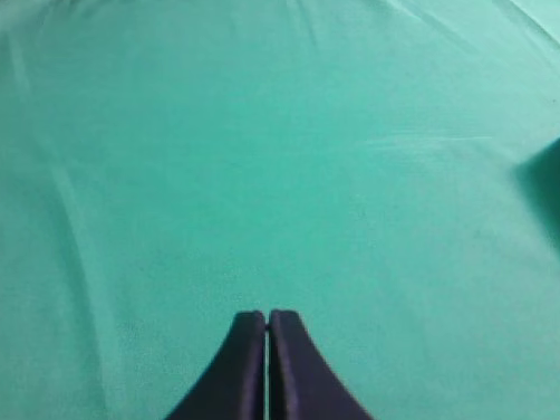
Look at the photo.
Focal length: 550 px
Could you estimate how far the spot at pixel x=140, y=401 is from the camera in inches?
10.0

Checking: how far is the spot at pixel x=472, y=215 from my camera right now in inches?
13.5

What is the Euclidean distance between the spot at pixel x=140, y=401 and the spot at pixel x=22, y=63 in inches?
14.1

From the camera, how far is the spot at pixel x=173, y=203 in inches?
13.9

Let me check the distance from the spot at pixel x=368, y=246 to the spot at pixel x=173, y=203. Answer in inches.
5.0

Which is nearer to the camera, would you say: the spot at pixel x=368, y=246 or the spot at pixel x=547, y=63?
spot at pixel x=368, y=246

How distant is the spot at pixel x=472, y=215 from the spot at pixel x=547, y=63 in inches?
8.6

